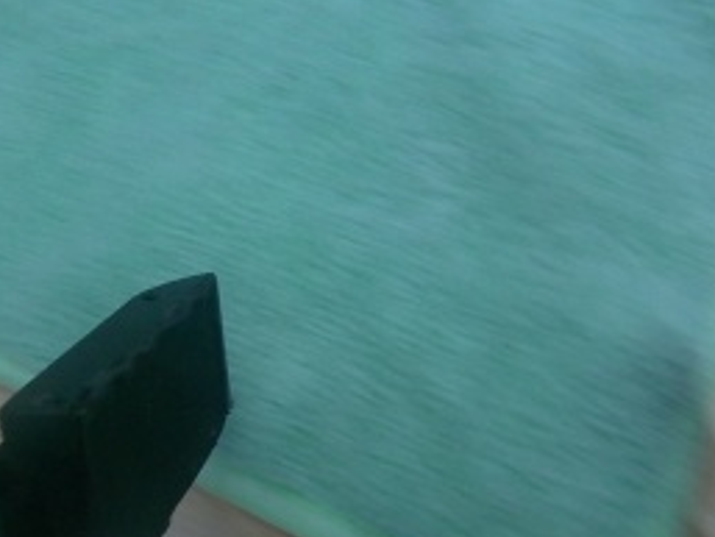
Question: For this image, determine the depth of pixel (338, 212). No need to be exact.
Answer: about 0.14 m

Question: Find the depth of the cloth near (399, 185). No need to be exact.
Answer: about 0.14 m

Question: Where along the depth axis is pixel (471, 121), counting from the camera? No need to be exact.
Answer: about 0.14 m

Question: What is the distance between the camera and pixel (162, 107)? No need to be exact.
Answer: about 0.16 m

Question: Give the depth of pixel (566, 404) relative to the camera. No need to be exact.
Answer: about 0.11 m

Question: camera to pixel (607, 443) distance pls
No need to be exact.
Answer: about 0.11 m

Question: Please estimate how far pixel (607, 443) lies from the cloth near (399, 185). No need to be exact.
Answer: about 0.07 m

